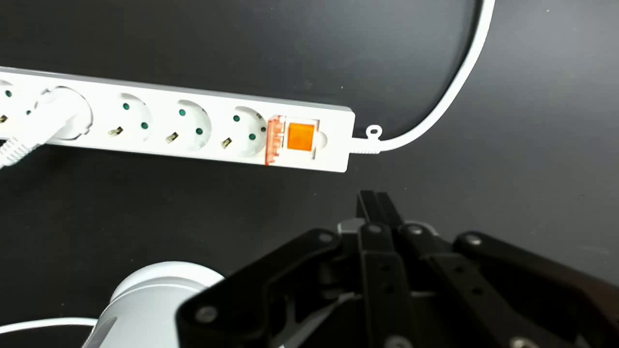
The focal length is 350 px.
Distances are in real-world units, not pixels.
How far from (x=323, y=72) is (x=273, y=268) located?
22.7 cm

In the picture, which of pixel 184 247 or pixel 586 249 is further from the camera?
pixel 586 249

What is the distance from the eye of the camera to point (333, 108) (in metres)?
0.28

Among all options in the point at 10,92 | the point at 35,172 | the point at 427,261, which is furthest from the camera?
the point at 35,172

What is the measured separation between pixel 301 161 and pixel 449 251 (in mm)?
181

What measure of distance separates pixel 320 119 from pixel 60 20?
21.2 centimetres

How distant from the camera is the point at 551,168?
344mm

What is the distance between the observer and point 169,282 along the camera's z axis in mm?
314

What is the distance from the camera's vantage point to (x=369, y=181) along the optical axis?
333mm

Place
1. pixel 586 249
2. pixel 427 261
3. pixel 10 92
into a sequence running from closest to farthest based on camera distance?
pixel 427 261
pixel 10 92
pixel 586 249

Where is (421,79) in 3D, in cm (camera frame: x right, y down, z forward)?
(9.5, -8.4, 30.7)

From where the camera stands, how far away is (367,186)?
334 millimetres

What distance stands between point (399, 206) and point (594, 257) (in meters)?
0.23

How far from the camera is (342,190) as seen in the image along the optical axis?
1.093 feet

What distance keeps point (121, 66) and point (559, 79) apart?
0.37 meters

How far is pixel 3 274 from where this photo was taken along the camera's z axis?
331 mm

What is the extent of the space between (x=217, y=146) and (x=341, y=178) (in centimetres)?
11.7

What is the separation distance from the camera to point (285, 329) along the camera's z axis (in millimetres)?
102

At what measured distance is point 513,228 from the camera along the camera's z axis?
36.2cm

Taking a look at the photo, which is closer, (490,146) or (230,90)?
(230,90)

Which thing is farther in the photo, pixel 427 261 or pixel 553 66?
pixel 553 66

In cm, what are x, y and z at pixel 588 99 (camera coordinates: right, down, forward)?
(25.3, -7.0, 32.5)

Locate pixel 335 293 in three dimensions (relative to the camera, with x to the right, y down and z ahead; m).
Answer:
(0.008, 0.041, 0.125)
